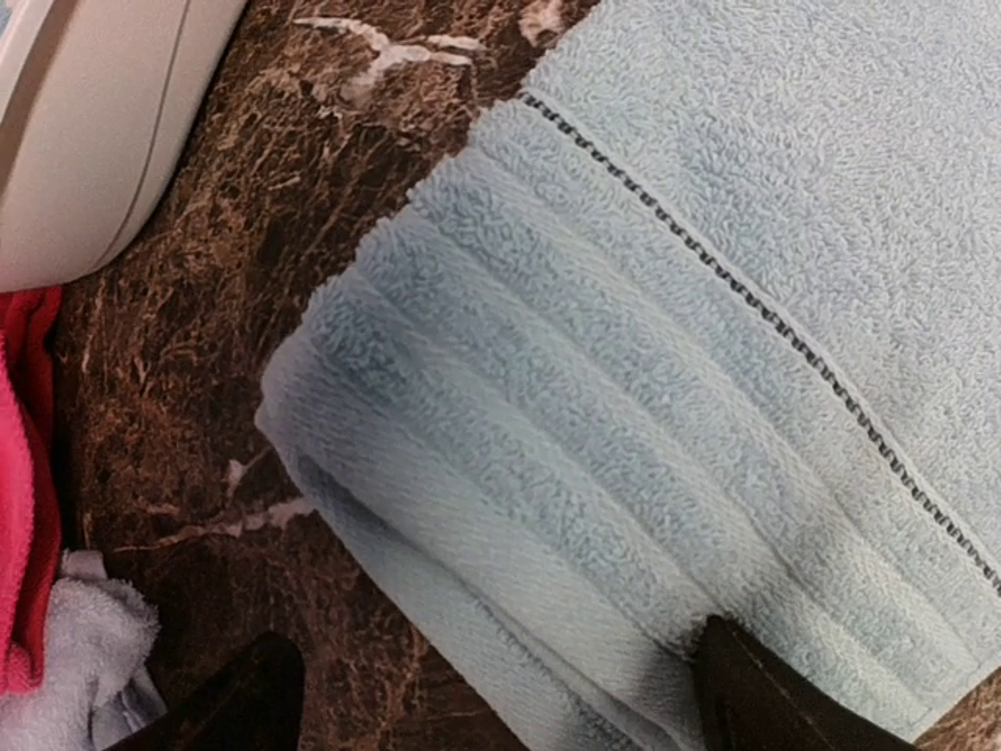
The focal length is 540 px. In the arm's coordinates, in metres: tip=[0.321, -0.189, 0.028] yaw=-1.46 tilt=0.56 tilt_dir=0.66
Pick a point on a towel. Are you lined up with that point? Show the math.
Towel: at (654, 374)
Where the gripper would land: (516, 639)
Gap right in the image ≈ 0.027 m
Gap up in the image ≈ 0.054 m
Image right, in the arm's axes = (cos(yaw), sin(yaw)) = (cos(-1.46), sin(-1.46)) = (0.111, -0.994)
Image up, in the arm's axes = (-sin(yaw), cos(yaw)) = (0.994, 0.111)
Move = gap right * image right + gap up * image up = 0.027 * (0.111, -0.994) + 0.054 * (0.994, 0.111) = (0.057, -0.021) m
Target = tip + move = (0.321, -0.189) + (0.057, -0.021) = (0.378, -0.210) m
Length of the move = sqrt(0.057^2 + (-0.021)^2) = 0.061 m
Lined up (within 0.02 m)? 0.061 >= 0.02, so no
